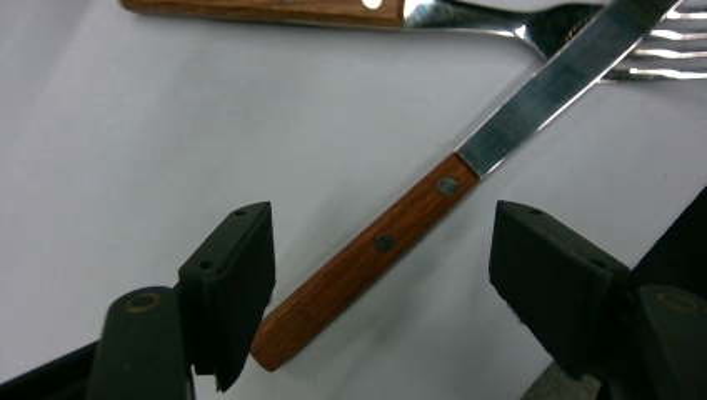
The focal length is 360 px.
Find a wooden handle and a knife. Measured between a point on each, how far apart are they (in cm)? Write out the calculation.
Wooden handle: at (325, 295), depth ≈ 12.7 cm
Knife: at (609, 37), depth ≈ 11.7 cm
Difference across the image ≈ 12.7 cm
Depth difference = 12.7 - 11.7 = 1.0 cm
Total distance = sqrt(difference across the image^2 + depth difference^2) = sqrt(12.7^2 + 1.0^2) = 12.7 cm
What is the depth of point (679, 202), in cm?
12.0
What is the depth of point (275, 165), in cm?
13.1
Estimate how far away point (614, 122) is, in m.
0.121
